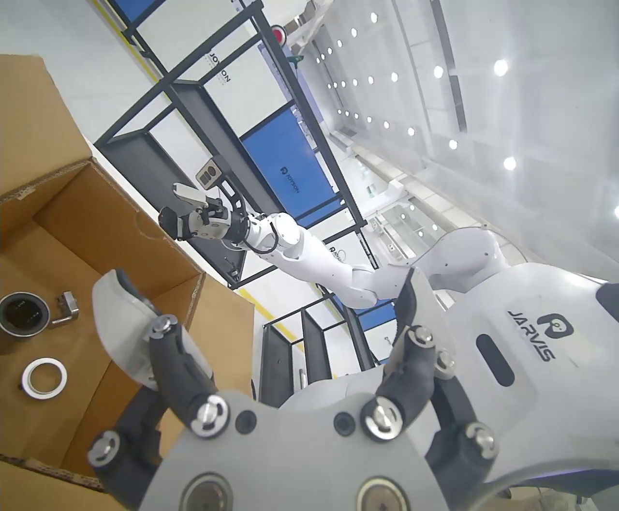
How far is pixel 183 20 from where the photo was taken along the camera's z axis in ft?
6.484

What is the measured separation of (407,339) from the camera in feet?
0.253

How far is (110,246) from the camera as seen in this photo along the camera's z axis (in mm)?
365

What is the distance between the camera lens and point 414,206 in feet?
19.163

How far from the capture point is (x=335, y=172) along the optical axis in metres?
0.897

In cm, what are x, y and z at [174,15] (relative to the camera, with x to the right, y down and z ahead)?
(-113.1, -226.4, 195.1)

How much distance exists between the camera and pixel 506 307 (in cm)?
29.5

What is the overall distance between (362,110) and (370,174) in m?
1.727

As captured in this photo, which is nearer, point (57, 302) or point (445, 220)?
point (57, 302)

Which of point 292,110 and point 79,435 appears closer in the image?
point 79,435

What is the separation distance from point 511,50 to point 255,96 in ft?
12.584

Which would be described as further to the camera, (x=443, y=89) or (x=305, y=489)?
(x=443, y=89)

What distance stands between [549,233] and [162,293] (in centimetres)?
592.4

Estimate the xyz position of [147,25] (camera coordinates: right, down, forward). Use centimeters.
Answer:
(-140.7, -220.7, 197.4)

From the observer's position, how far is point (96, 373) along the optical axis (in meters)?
0.316

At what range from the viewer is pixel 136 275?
0.400 metres

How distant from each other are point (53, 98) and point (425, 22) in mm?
5687
